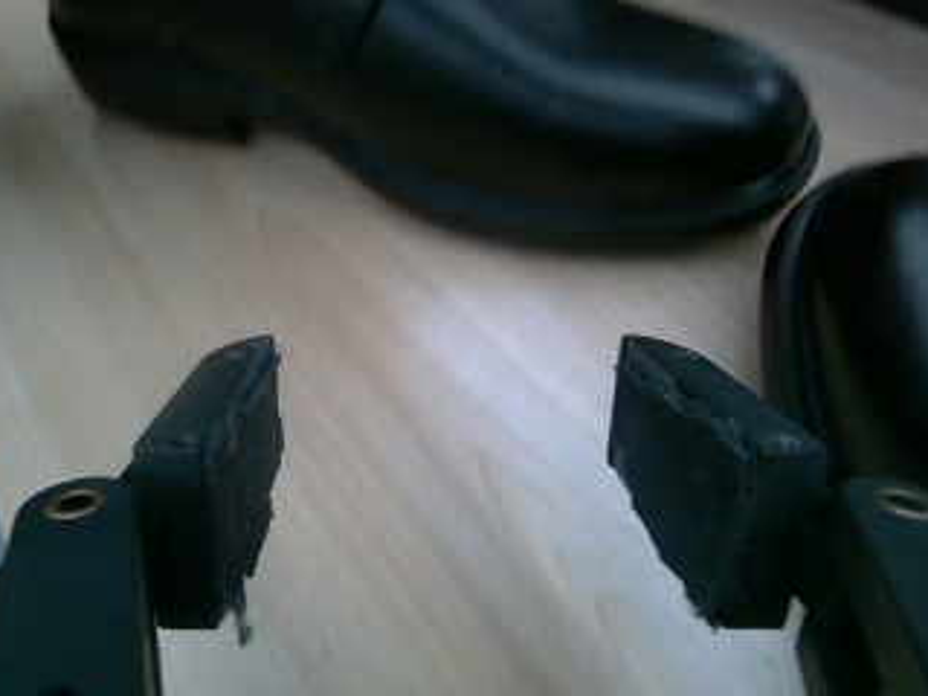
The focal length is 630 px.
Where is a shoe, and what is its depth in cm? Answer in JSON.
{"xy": [552, 117], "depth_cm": 17.9}
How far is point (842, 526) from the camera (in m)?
0.064
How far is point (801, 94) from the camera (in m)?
0.175
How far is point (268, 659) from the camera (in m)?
0.163
